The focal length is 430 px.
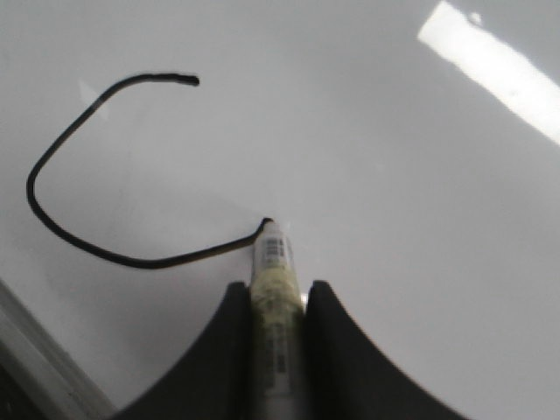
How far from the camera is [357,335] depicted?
0.287 feet

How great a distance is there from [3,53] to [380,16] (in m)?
0.163

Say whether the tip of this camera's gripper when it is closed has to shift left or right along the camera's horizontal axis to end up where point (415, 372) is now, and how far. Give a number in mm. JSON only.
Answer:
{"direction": "right", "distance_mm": 54}

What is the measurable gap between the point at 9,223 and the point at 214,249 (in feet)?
0.295

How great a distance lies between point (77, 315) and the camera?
7.56 inches

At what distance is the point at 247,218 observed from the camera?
7.50 inches

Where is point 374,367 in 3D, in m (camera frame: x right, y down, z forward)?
(0.016, 0.029, 0.076)

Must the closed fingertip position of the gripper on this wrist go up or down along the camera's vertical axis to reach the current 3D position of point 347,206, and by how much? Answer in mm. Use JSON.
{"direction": "up", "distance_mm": 29}

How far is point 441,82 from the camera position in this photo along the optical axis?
0.616 ft

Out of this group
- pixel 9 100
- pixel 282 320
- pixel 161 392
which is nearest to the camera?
pixel 161 392

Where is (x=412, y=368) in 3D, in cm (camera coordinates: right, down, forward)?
(5.4, 7.0, 18.1)

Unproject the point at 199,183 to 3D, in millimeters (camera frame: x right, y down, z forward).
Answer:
(-37, -8, 190)

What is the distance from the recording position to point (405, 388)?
70 mm

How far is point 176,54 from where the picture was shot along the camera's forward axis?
0.627 ft

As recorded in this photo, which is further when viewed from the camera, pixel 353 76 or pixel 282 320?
pixel 353 76

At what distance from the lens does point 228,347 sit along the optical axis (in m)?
0.082

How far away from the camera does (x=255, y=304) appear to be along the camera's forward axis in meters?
0.102

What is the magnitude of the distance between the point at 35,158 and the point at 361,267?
5.90 inches

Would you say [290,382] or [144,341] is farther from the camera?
[144,341]

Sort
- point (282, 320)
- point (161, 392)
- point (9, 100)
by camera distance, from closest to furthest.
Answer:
point (161, 392) < point (282, 320) < point (9, 100)

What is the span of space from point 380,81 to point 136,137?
0.110m

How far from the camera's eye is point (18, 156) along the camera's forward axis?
0.188m

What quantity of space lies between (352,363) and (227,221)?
121 millimetres

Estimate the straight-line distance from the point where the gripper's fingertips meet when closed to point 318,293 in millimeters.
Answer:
15

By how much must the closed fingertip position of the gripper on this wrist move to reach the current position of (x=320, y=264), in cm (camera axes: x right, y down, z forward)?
(1.6, -0.4, 6.9)

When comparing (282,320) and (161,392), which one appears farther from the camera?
(282,320)

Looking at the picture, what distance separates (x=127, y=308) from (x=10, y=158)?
3.24 inches
